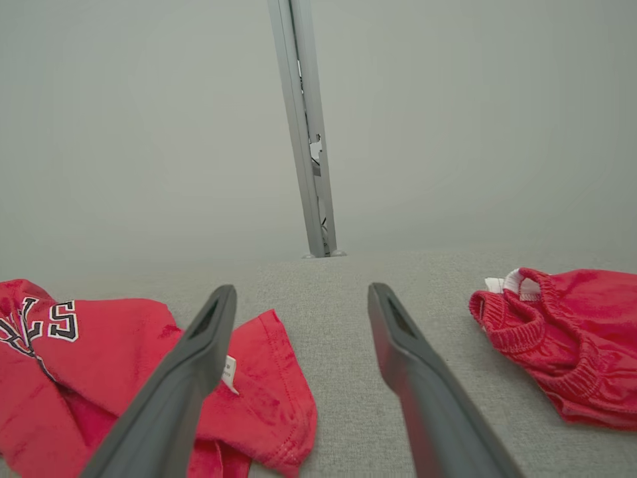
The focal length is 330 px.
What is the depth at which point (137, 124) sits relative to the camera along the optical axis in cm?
68.1

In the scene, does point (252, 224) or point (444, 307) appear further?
point (252, 224)

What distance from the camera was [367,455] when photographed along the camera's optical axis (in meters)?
0.185

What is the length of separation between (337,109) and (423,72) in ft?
0.537

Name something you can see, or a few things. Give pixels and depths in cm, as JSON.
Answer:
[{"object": "jersey", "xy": [92, 358], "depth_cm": 24.2}, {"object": "bunched garment", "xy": [610, 338], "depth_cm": 21.8}]

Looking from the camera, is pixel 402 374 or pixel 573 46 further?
pixel 573 46

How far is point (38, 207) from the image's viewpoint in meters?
0.761

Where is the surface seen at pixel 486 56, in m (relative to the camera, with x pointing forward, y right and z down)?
(0.602, 0.290, -0.315)

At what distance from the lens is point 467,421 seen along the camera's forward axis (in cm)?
6.1

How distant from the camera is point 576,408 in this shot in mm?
183

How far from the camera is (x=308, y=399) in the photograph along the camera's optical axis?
221mm

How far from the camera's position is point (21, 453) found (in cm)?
19.2

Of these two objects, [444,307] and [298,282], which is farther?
[298,282]

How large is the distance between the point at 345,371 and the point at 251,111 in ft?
1.861

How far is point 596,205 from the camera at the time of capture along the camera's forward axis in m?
0.674

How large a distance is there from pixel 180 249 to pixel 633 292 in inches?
30.93

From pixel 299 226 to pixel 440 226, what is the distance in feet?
1.003

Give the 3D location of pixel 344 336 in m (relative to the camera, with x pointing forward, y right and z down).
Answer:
(0.282, 0.023, 0.086)
